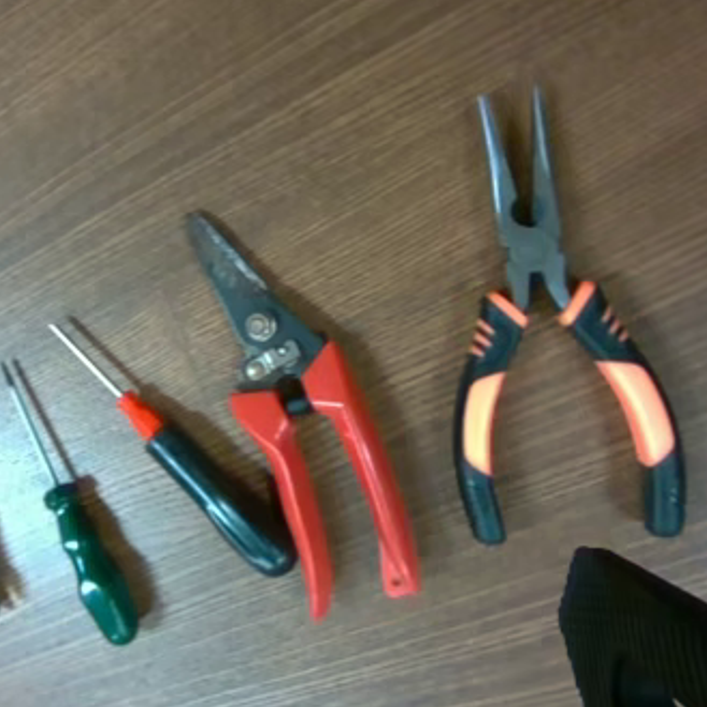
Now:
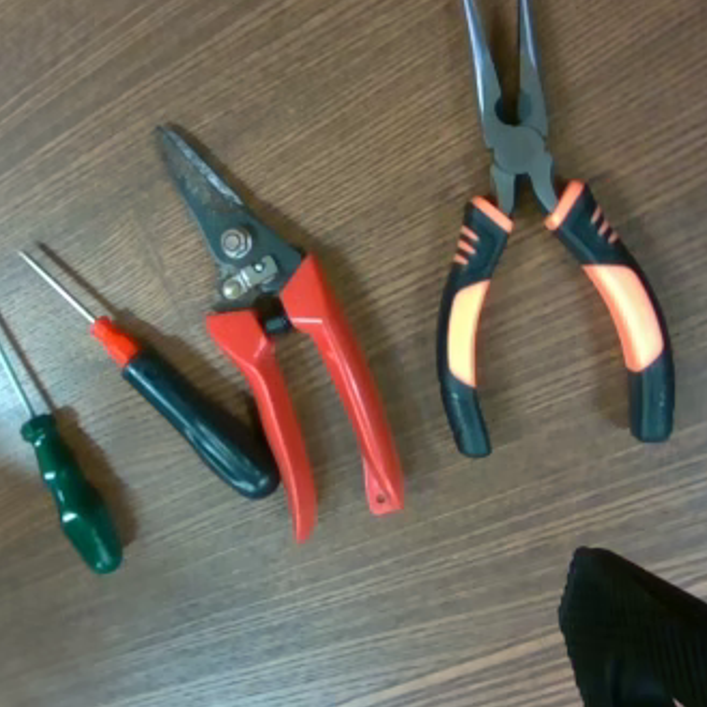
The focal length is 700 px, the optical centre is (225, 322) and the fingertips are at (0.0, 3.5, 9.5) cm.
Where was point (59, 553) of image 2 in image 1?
[75, 622]
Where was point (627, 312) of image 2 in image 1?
[638, 407]
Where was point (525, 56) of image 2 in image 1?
[539, 163]
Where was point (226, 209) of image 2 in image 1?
[252, 293]
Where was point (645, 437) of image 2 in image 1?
[658, 530]
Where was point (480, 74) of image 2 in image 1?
[496, 177]
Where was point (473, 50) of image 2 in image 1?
[489, 154]
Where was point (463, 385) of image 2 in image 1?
[478, 472]
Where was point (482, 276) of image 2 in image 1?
[498, 367]
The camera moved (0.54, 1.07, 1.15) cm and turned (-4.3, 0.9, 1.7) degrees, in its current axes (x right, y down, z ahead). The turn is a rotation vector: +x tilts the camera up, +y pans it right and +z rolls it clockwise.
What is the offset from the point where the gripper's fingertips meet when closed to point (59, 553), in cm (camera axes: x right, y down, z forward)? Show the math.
In image 1: (75, 622)
Lens distortion: small
With the camera's turn undone = (75, 622) rotated by (4.3, -0.9, -1.7) degrees = (76, 567)
Shift in x = 76 - 59 = 17 px
Pixels from centre = 76 - 225 = -149 px
Depth = (focal length × move right - pixels from centre × move ahead) / shift = (700 × 0.54 - (-149) × 1.15) / 17 = (378 - (-171.35)) / 17 = 549.35 / 17 = 32.3 cm
Right of the camera = (x - centre x) × depth / focal length = (59 - 225) × 32.3 / 700 = -7.7 cm
Down from the camera = (y - centre y) × depth / focal length = (553 - 322) × 32.3 / 700 = 10.7 cm
From the fingertips = (right, down, depth) - fingertips = (-7.7, 10.7, 32.3) - (0.0, 3.5, 9.5) = (-7.7, 7.2, 22.8) cm
Between the fingers? no
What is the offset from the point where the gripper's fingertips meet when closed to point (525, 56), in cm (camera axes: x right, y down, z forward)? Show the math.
In image 1: (539, 163)
Lens distortion: small
With the camera's turn undone = (539, 163) rotated by (4.3, -0.9, -1.7) degrees = (527, 99)
Shift in y = 99 - 56 = 43 px
Pixels from centre = 99 - 322 = -223 px
Depth = (focal length × move down - pixels from centre × move ahead) / shift = (700 × 1.07 - (-223) × 1.15) / 43 = (749 - (-256.45)) / 43 = 1005.45 / 43 = 23.4 cm
Right of the camera = (x - centre x) × depth / focal length = (525 - 225) × 23.4 / 700 = 10.0 cm
Down from the camera = (y - centre y) × depth / focal length = (56 - 322) × 23.4 / 700 = -8.9 cm
From the fingertips = (right, down, depth) - fingertips = (10.0, -8.9, 23.4) - (0.0, 3.5, 9.5) = (10.0, -12.4, 13.9) cm
Between the fingers? no
